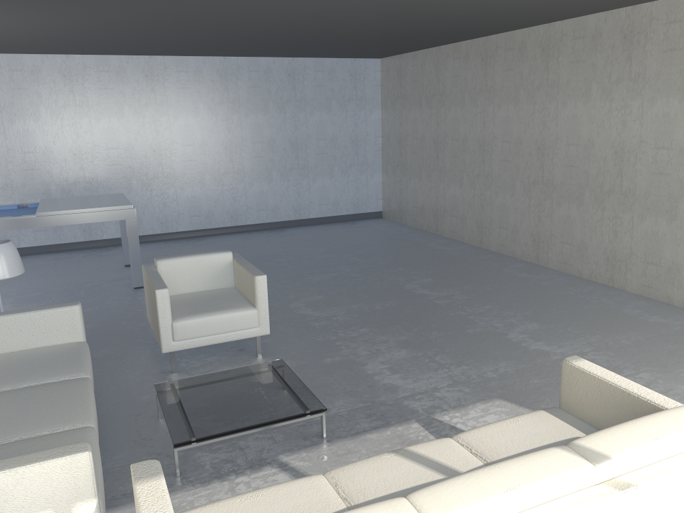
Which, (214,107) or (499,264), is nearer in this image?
(499,264)

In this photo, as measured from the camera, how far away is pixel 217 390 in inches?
129

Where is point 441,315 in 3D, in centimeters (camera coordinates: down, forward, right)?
(50, 497, 83)

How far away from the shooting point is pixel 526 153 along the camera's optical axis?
21.2ft

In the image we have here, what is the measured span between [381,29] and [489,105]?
1711 millimetres

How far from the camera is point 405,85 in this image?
859 centimetres

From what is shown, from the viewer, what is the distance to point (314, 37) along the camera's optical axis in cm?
653

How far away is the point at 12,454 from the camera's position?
2.35 metres

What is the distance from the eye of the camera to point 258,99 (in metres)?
8.54

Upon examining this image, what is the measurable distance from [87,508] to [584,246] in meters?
5.16

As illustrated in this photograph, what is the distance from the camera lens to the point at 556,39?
5.90m

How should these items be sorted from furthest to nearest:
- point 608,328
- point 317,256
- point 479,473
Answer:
point 317,256 > point 608,328 > point 479,473

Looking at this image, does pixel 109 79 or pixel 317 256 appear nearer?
pixel 317 256

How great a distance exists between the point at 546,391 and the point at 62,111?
6766 mm

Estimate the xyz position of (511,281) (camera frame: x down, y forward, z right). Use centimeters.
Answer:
(25, 590, 169)

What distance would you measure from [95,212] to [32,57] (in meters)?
2.93

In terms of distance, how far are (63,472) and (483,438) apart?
1.54m

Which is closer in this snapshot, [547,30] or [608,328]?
[608,328]

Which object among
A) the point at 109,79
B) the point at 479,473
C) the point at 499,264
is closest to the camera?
the point at 479,473

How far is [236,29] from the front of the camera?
5738 millimetres

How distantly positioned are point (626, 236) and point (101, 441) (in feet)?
15.2

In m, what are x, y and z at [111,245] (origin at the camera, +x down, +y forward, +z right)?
(-0.15, 8.10, -3.15)

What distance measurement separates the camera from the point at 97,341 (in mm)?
4601
